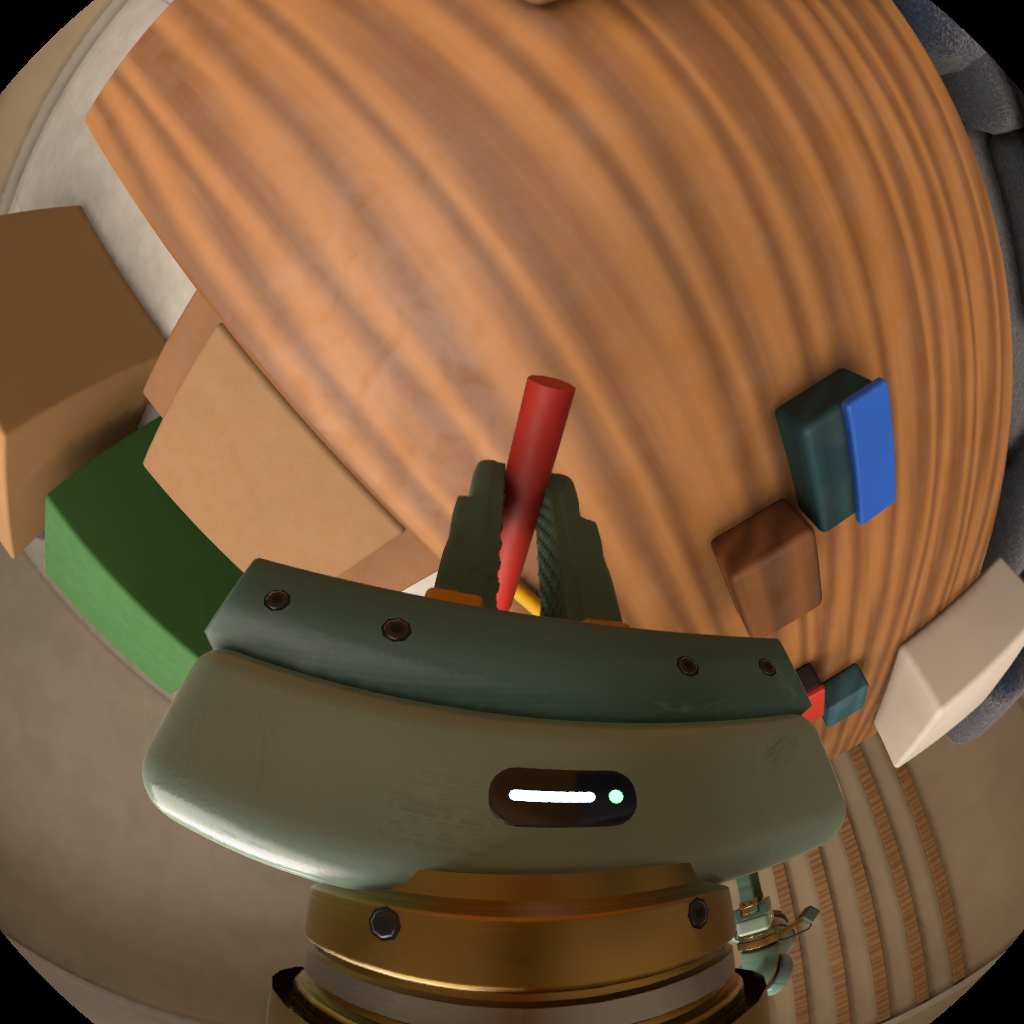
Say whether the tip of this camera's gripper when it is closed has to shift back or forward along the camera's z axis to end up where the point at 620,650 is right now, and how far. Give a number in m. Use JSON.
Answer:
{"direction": "back", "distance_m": 0.089}

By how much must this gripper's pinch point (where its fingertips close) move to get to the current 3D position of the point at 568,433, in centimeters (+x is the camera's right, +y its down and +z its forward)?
(3.9, -5.0, 14.2)

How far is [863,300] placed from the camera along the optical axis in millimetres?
211

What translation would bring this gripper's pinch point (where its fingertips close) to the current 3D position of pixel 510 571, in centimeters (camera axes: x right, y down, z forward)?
(-0.4, 3.2, 0.2)

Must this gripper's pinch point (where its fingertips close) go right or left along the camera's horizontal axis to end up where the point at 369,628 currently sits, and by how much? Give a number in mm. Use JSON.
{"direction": "left", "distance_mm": 25}

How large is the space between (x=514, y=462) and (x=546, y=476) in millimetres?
12

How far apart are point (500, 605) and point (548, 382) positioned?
0.09 m

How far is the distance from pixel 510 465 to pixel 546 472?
1.2 cm

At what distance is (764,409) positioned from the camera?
27.5 centimetres

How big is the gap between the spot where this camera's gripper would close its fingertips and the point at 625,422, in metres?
0.17

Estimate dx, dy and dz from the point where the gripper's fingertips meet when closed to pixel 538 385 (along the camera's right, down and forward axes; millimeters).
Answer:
(5, -30, -36)

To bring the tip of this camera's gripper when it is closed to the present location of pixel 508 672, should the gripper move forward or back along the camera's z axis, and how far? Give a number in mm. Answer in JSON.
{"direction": "back", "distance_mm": 96}

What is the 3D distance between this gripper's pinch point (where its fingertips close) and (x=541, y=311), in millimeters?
158

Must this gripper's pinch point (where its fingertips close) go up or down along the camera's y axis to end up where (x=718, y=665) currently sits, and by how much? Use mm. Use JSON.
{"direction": "down", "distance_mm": 37}

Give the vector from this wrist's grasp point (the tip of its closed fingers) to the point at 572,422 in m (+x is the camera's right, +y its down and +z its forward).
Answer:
(0.042, -0.058, 0.137)

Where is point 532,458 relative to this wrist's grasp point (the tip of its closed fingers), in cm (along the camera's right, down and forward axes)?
(0.3, -0.9, -2.4)

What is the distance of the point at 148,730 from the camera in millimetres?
2056

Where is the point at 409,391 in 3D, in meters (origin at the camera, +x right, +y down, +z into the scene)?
(-0.075, -0.089, 0.277)

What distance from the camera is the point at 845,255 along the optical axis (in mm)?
194

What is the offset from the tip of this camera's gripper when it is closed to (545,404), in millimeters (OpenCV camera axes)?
(7, -24, -34)
